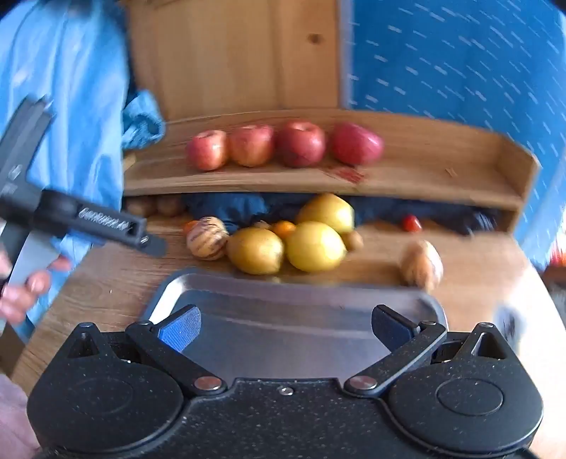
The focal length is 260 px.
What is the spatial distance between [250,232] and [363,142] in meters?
0.188

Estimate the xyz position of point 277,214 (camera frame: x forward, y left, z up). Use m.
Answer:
(0.372, 0.012, 0.042)

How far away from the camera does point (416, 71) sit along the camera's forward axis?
0.952 feet

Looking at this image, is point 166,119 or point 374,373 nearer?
point 374,373

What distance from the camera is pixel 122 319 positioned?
0.263m

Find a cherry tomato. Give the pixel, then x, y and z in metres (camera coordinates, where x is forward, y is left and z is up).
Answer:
(411, 223), at (0.338, -0.173, 0.028)

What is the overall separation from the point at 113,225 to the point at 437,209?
389 mm

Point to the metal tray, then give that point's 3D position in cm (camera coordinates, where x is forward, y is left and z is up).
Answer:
(283, 318), at (25.9, 0.3, -7.5)

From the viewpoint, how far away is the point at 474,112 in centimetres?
31.4

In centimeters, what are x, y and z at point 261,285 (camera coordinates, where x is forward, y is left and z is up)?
(27.8, 2.6, -4.4)

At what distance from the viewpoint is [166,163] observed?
429 mm

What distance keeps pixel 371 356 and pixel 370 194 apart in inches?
8.19

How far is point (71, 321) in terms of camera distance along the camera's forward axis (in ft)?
0.835

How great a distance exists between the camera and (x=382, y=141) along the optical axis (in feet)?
1.215

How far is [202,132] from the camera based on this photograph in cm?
36.5

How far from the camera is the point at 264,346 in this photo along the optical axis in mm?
237

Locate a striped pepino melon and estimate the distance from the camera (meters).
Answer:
(207, 238), 0.309 meters

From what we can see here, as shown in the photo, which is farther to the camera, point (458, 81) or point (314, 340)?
point (458, 81)

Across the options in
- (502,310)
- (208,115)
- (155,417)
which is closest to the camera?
(155,417)

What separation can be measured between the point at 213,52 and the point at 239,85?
0.076m
